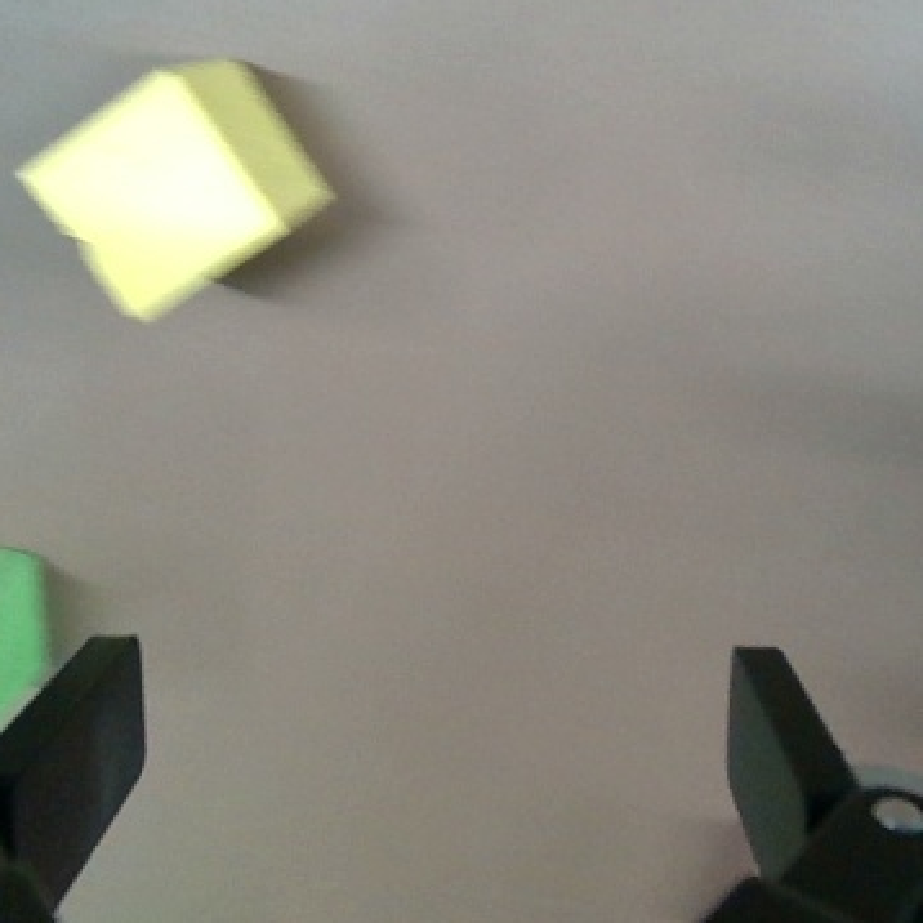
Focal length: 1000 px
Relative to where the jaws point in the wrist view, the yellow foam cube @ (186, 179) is 9.3 centimeters up.
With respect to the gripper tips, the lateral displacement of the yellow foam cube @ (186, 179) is 8.9 centimeters to the left.
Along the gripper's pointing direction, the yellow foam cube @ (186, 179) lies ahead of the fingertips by 15.9 centimeters.
